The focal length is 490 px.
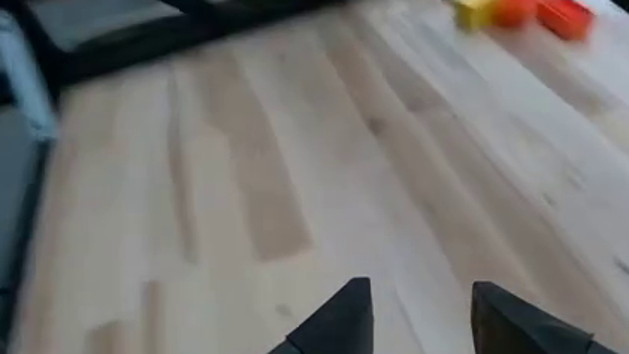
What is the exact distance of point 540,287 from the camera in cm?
30.1

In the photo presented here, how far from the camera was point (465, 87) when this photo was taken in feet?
1.595

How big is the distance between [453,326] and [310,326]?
24.7 cm

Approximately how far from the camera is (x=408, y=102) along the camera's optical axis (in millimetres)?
490

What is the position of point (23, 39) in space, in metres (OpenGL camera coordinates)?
(-0.341, 0.160, -0.636)

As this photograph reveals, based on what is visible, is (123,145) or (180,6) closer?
(123,145)

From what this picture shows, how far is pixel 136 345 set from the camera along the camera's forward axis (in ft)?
1.158

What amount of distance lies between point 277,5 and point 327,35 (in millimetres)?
103

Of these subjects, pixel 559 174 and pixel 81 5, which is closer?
pixel 559 174

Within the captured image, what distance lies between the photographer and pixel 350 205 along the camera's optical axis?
1.323ft

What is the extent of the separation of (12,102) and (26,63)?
4.06 inches

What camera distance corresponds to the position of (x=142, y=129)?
573 millimetres

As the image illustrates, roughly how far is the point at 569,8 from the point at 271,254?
16.30 inches

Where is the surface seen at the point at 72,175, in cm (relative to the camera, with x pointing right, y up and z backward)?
(-24.6, 0.0, -53.7)

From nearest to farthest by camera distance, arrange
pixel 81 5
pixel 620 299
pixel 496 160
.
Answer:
pixel 620 299 → pixel 496 160 → pixel 81 5

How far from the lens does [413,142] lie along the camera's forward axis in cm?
44.2

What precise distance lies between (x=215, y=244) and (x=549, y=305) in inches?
10.20

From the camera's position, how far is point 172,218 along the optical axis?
446 millimetres

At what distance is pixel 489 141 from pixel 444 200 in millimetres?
82

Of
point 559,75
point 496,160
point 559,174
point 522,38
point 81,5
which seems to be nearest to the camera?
point 559,174

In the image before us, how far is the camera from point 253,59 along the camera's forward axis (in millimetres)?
636

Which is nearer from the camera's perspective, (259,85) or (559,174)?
(559,174)

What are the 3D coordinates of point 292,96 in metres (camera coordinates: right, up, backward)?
(-0.022, 0.088, -0.551)
